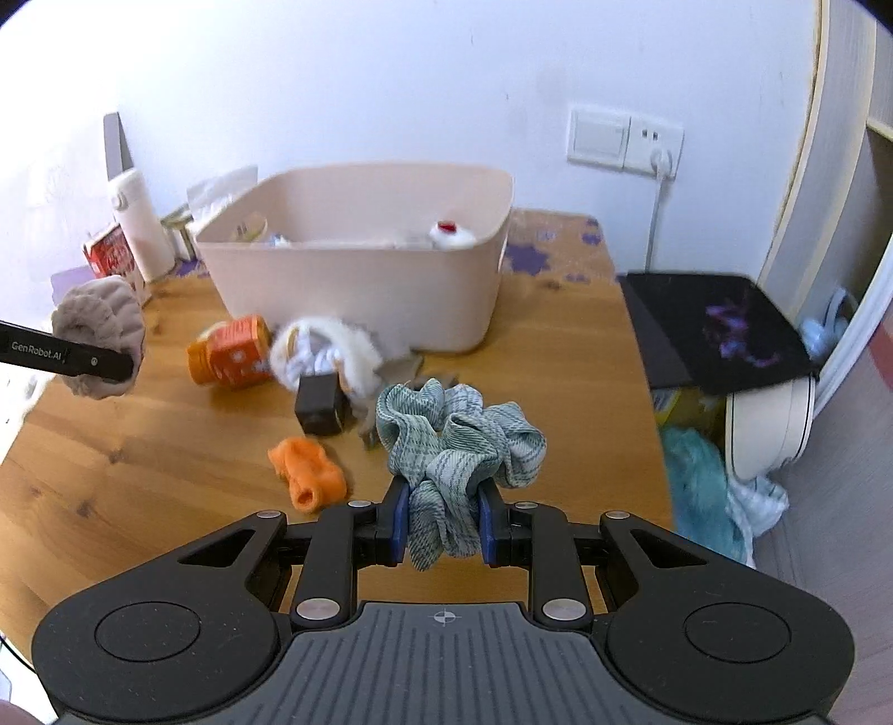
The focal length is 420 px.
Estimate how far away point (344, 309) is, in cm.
34.1
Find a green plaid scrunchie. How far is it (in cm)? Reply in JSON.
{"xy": [458, 441], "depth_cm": 14.1}
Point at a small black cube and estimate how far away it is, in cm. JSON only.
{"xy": [321, 405], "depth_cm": 30.4}
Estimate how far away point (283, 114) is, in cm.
50.6
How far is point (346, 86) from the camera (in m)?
0.47
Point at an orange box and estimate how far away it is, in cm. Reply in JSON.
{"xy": [235, 354], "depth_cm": 33.3}
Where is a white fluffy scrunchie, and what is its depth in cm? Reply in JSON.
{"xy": [330, 357], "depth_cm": 33.3}
